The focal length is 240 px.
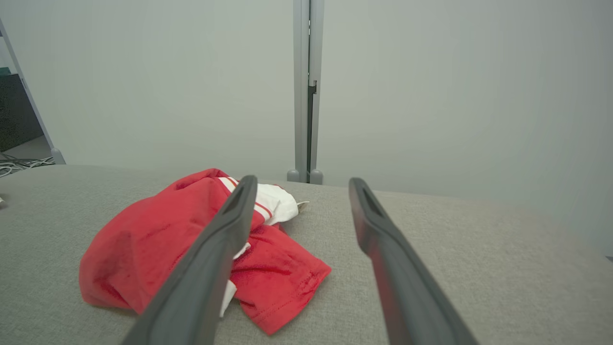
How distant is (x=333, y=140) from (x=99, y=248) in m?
0.570

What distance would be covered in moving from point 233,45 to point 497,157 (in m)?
0.742

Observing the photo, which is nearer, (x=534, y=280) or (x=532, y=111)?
(x=534, y=280)

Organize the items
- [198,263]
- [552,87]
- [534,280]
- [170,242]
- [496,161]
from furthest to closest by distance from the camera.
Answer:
[496,161]
[552,87]
[534,280]
[170,242]
[198,263]

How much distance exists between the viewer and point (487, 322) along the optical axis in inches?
7.59

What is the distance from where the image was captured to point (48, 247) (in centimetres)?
25.6

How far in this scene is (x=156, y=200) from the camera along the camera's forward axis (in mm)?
194

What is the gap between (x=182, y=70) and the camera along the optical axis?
645 mm

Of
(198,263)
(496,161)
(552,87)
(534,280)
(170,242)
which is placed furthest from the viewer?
(496,161)

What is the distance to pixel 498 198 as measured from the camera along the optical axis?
0.648 m

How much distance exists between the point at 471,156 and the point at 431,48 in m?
0.299

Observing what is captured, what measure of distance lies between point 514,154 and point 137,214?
0.789 m

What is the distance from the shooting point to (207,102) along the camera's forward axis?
0.673m

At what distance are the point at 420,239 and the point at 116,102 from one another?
3.005 feet

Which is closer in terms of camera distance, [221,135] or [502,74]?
[502,74]

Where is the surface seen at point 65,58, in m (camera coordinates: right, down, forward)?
(-0.753, -0.345, 0.695)

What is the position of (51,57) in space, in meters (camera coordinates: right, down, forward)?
(-0.812, -0.356, 0.701)

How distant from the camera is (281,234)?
23.9 centimetres

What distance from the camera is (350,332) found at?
0.186 m

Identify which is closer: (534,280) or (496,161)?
(534,280)

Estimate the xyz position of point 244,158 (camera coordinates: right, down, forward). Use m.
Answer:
(-0.192, -0.033, 0.732)

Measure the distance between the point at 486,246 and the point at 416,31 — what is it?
470 millimetres

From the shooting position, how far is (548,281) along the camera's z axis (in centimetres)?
23.0
